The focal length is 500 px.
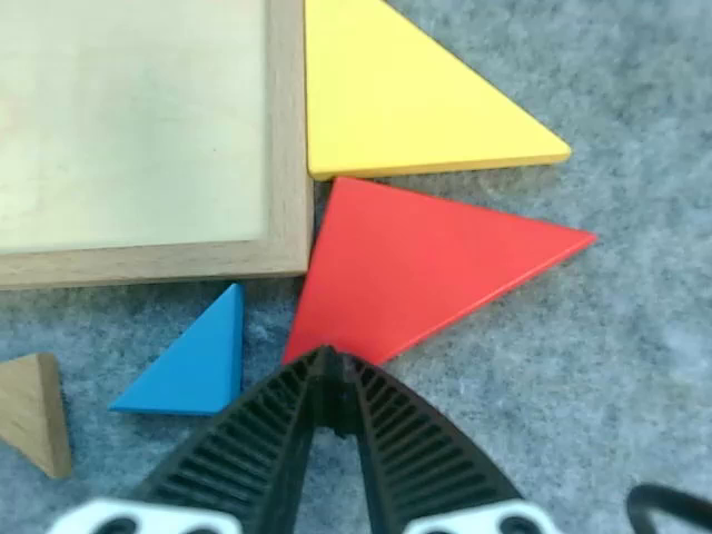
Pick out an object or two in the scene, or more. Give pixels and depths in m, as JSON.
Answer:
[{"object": "red triangle", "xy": [422, 268], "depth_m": 0.127}]

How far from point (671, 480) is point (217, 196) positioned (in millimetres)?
139

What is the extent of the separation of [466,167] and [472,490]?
0.081m

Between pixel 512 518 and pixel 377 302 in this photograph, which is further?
pixel 377 302

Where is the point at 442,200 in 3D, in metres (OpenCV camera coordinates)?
(0.019, -0.017, 0.129)

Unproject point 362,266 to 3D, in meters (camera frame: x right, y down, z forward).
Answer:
(-0.002, 0.000, 0.129)

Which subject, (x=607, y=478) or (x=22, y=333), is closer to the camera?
(x=607, y=478)

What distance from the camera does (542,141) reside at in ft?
0.421

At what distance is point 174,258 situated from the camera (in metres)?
0.136

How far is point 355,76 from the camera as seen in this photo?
138 mm

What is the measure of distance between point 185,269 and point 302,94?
0.057 metres

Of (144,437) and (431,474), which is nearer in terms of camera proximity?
(431,474)

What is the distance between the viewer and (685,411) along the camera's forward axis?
125mm

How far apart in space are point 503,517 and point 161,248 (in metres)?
0.107

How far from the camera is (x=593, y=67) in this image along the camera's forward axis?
0.139m

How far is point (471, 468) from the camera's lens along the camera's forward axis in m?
0.086

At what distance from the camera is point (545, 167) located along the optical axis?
0.137 metres

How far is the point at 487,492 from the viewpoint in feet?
0.268
